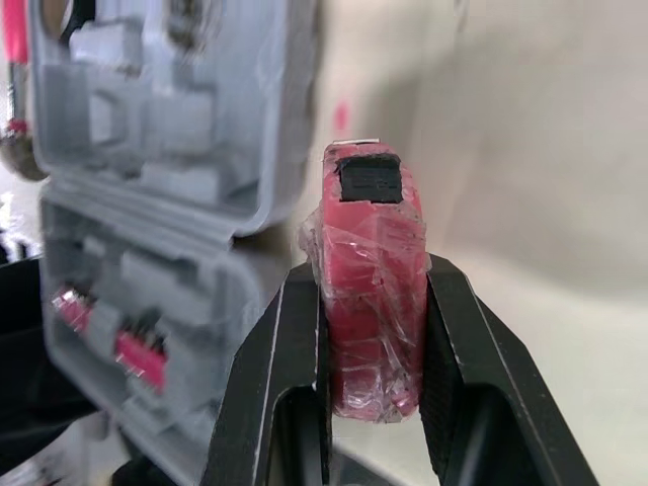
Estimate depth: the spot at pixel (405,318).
6.6 centimeters
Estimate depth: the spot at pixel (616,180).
8.9 centimeters
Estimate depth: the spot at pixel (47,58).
22.8 centimeters
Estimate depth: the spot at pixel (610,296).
9.2 centimeters
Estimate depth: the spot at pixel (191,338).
18.3 centimeters
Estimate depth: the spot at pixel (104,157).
20.6 centimeters
